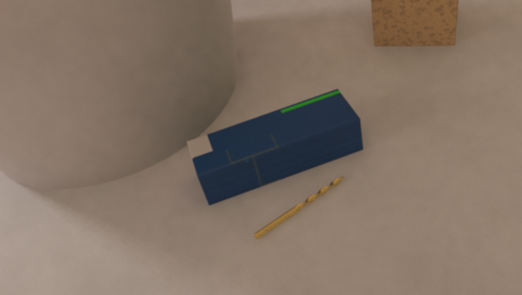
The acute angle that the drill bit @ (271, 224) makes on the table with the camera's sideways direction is 34 deg.
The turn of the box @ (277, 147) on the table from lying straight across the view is 17 deg.
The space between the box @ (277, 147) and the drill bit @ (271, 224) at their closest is 14 mm.
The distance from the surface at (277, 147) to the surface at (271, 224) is 39 mm.
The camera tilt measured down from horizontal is 41 deg.
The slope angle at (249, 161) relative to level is 88 deg.
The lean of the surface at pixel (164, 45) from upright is 5 deg.
